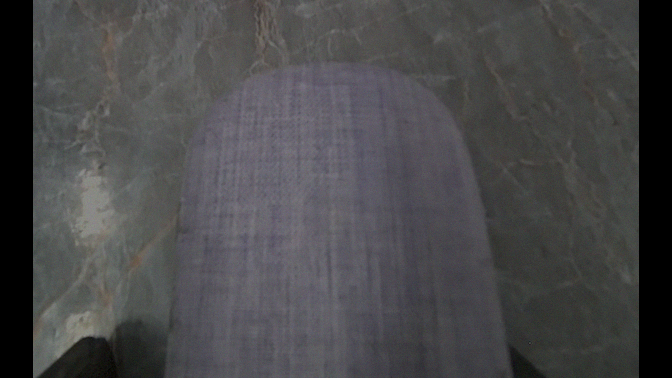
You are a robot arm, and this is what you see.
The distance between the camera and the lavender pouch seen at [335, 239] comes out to 0.075 m.
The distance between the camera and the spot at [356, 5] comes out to 0.122 m.
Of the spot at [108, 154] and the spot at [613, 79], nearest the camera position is the spot at [108, 154].
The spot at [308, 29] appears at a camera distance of 0.119 m.
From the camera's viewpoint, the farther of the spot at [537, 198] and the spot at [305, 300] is the spot at [537, 198].
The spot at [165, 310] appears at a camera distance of 0.103 m.
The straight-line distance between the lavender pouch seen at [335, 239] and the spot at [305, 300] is 0.011 m.
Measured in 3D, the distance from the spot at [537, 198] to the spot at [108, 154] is 0.119 m.
